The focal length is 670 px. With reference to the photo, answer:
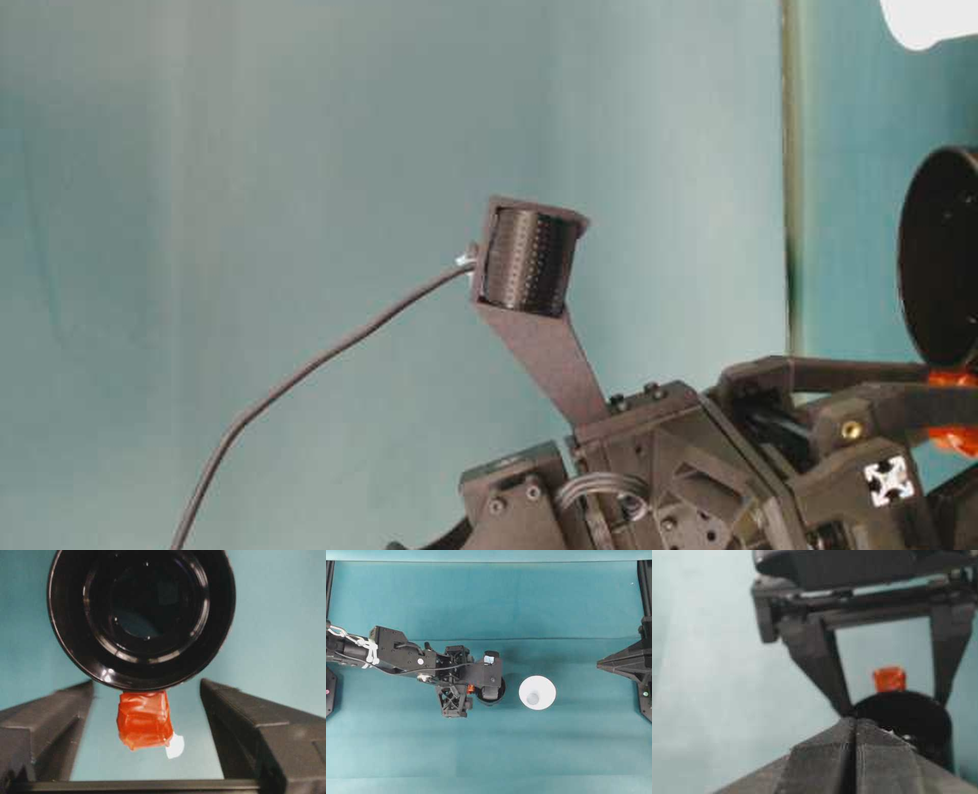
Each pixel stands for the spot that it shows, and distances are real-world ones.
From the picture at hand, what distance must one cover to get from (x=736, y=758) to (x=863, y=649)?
0.15m

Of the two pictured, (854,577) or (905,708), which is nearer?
(854,577)

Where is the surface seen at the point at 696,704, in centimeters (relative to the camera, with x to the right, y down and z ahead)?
(-9.8, 2.7, 56.8)

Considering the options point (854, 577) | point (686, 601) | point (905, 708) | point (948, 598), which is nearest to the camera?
point (854, 577)

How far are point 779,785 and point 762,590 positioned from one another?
0.972 feet

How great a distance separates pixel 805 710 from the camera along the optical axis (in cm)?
53.5

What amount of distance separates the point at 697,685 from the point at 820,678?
0.701 feet

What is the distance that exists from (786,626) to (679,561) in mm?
424

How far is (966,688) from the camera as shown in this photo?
0.52 metres

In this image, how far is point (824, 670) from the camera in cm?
39.9

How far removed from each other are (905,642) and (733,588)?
21.2cm

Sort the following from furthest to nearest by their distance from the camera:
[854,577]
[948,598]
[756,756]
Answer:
[756,756], [948,598], [854,577]

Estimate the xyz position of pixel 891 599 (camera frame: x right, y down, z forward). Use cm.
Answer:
(4.3, -4.1, 38.0)

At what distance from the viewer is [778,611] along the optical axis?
1.260ft

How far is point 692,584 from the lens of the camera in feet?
2.38

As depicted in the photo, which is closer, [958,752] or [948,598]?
[948,598]

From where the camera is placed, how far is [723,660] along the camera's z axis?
610mm

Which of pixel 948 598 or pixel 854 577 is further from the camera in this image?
pixel 948 598

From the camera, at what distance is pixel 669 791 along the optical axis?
1.625ft

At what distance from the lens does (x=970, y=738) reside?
476 millimetres

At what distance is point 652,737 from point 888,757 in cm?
47.2

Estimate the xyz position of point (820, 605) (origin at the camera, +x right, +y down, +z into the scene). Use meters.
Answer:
(0.004, -0.037, 0.385)

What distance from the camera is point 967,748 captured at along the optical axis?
1.534 ft
